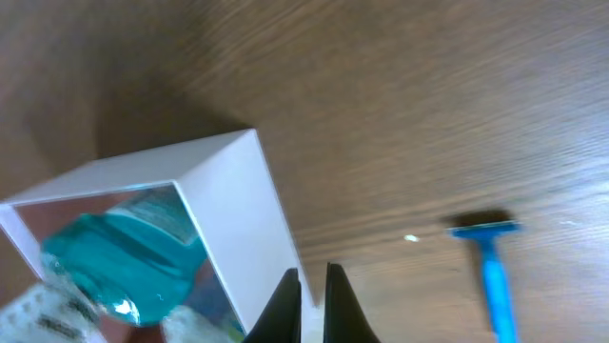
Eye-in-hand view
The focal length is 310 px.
Depth order question: does point <141, 23> come after point <34, 60> going away from the camera?
No.
Estimate the camera's range to point <454, 255>. (Unit: centimetres) Number only.
23.1
Compared with point <404, 141>, is point <286, 237> closer to the camera?
No.
What's the distance to point <16, 291> from the camera position (centimetres)? Number only.
53.5
Give an estimate of the distance between point <286, 237> and point <404, 141>. (Unit: centimetres) Number only.
12.9
If I'm looking through this camera, how far away is point <297, 147> (centimetres)? Number only.
23.4
If I drew a straight line from point <297, 147> to point <454, 255>, how long would it be (centimetres)? Number only.
14.4
